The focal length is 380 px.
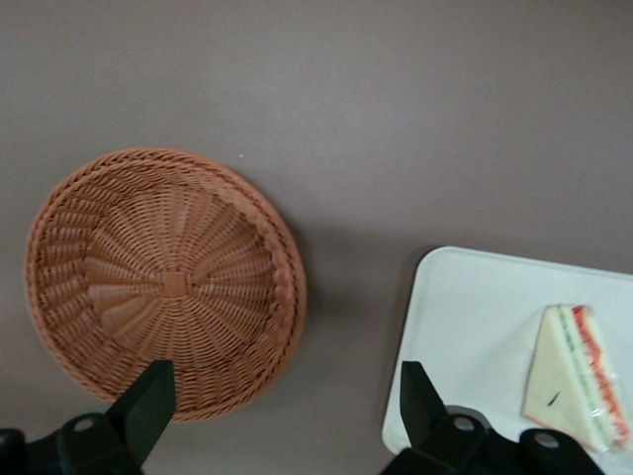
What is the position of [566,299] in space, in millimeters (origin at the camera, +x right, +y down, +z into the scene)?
(280, 64, 432)

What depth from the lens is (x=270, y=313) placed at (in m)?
0.431

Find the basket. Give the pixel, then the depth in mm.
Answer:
[163, 282], 429 mm

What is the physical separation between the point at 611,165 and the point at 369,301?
297 mm

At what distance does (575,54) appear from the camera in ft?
1.271

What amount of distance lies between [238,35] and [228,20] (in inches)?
0.68

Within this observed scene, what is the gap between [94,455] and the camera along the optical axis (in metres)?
0.089

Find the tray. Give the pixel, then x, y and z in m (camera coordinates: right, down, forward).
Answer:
[465,327], at (0.169, 0.097, 0.442)

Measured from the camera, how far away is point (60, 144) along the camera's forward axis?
420 mm

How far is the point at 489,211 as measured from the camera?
0.419 metres

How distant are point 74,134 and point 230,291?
0.795ft

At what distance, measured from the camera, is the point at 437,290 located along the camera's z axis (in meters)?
0.434

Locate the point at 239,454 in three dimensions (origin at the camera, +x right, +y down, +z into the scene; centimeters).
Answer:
(-10.1, 27.0, 48.6)

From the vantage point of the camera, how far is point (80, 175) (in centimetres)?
36.7

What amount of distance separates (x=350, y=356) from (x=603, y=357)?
26.5 centimetres

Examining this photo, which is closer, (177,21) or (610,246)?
(177,21)

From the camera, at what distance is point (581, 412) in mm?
369

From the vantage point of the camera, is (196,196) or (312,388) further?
(312,388)

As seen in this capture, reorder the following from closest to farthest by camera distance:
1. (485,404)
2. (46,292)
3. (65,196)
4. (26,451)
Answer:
(26,451) → (65,196) → (46,292) → (485,404)
